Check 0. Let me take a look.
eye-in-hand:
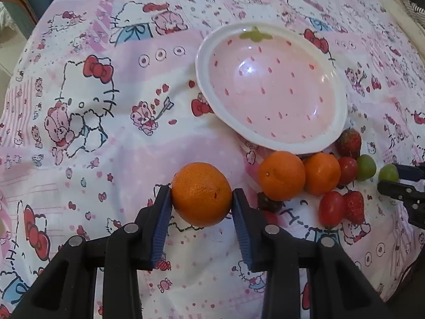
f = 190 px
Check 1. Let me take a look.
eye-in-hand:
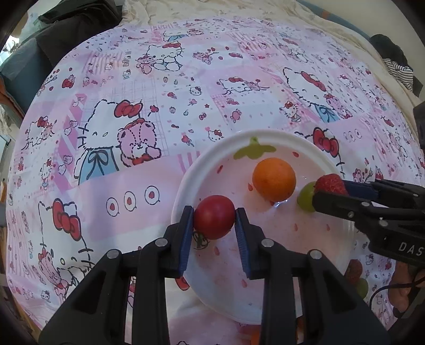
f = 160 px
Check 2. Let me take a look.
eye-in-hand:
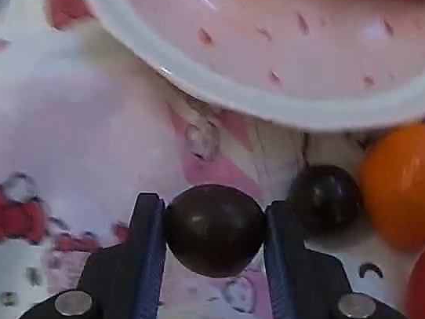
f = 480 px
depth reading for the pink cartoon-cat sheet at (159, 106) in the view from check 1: 187 mm
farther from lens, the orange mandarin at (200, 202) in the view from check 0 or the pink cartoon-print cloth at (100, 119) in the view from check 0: the pink cartoon-print cloth
